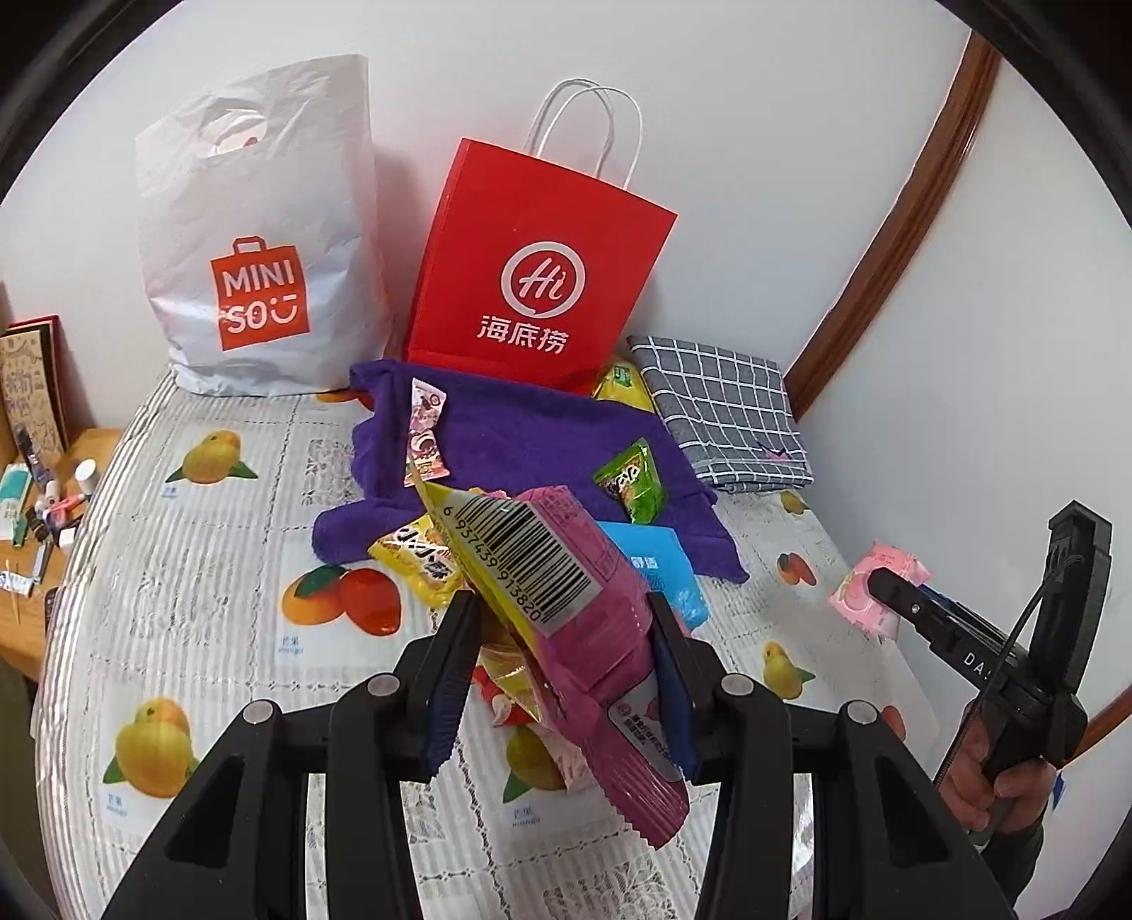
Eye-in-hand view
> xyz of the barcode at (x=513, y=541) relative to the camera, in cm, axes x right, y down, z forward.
(-1.0, 1.1, 9.6)
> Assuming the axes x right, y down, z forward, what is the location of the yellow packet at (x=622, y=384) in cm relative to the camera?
(8.3, -13.5, 53.7)
